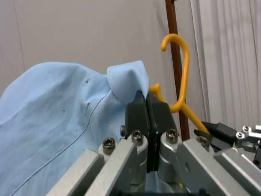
[request] Where along the depth axis is the point at (x=234, y=80), counting from the camera? Roughly is fine.
[reply] 37 inches.
[request] Where along the depth axis is the point at (x=63, y=21), counting from the camera? Roughly is fine.
[reply] 23 inches.
[request] Where along the depth axis is the point at (x=149, y=103), counting from the camera? Roughly is fine.
[reply] 5 inches.
[request] Where along the depth axis is the point at (x=75, y=21), counting from the camera? Roughly is fine.
[reply] 24 inches.
[request] Where along the depth axis is the point at (x=260, y=65), counting from the camera? Roughly is fine.
[reply] 33 inches.
[request] Where along the depth axis is the point at (x=231, y=74), counting from the camera? Roughly is fine.
[reply] 38 inches.
[request] What distance is there between the point at (x=63, y=21) and the point at (x=75, y=21)? Roughly is fine.
[reply] 2 inches.
